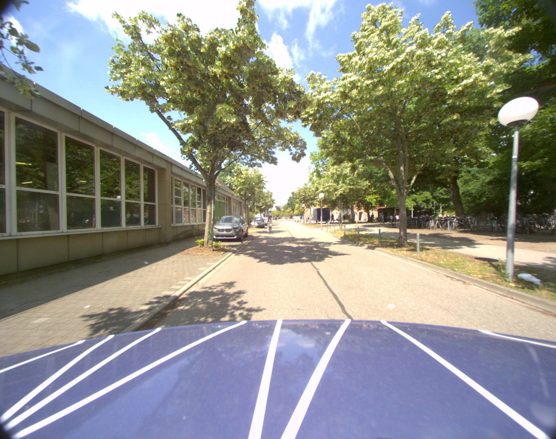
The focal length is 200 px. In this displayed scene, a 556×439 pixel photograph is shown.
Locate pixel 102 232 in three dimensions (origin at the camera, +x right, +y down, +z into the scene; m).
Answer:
(-6.56, 0.48, 7.64)

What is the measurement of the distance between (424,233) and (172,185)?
59.9 ft

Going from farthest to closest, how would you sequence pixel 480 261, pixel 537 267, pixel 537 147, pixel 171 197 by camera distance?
pixel 171 197 → pixel 537 147 → pixel 480 261 → pixel 537 267

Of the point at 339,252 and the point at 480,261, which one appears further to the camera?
the point at 339,252

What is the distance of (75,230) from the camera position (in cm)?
661

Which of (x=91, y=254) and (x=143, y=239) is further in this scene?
(x=143, y=239)

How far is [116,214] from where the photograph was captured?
8.43 meters

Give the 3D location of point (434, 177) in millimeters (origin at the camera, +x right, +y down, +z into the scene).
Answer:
(13865, -3698, 17733)

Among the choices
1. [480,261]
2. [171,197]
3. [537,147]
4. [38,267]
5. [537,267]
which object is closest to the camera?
[38,267]

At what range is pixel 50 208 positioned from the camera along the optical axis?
5.92 m

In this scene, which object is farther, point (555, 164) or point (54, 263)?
point (555, 164)

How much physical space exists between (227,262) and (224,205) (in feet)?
58.0

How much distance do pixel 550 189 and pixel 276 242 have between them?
29.2 m

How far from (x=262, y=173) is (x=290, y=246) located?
9401 mm

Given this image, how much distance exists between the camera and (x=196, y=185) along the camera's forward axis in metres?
16.1

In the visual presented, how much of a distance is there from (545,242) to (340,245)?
9569 mm

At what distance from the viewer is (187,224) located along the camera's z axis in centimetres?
1451

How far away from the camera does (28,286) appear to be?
4.94m

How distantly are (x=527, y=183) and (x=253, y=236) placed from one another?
30134 mm

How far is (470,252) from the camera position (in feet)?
26.6

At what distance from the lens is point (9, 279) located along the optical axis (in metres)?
4.88

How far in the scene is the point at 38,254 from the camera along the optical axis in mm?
5476

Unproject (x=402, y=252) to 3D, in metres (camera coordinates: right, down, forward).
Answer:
(5.39, 1.42, 8.69)
